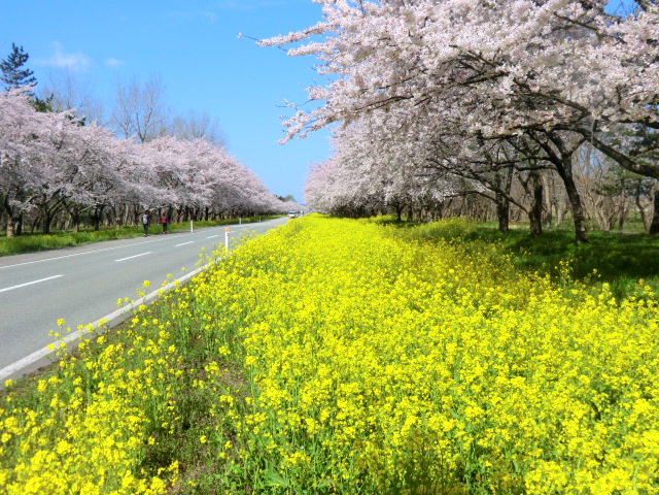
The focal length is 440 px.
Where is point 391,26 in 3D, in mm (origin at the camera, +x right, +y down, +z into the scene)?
(891, -3160, 6246)

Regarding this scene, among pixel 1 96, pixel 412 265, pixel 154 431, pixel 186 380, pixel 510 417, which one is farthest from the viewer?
pixel 1 96

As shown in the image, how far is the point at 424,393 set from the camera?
3.92 meters

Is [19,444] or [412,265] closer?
[19,444]

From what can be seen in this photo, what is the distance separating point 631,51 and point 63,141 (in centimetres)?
2961

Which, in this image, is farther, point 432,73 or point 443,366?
point 432,73

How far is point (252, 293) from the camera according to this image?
7195 mm

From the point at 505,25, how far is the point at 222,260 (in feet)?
27.1

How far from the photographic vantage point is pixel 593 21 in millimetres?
8023

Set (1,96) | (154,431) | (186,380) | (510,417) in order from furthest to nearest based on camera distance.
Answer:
(1,96) > (186,380) > (154,431) > (510,417)

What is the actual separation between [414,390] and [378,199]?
34.8 meters

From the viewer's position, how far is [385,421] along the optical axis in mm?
3115

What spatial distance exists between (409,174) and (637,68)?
12.5 m

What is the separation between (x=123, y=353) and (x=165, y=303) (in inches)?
96.0

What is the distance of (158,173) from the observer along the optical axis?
45938 millimetres

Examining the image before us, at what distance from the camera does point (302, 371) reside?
14.0 feet

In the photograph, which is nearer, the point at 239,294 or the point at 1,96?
the point at 239,294

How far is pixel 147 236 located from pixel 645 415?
31.9m

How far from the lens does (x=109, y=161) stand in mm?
30391

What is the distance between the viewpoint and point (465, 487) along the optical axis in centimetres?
282

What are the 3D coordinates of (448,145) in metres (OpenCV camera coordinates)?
(3.72, -3.17, 13.65)

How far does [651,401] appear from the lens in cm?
388

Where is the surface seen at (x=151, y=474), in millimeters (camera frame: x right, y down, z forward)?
(-1353, 1730, 3326)
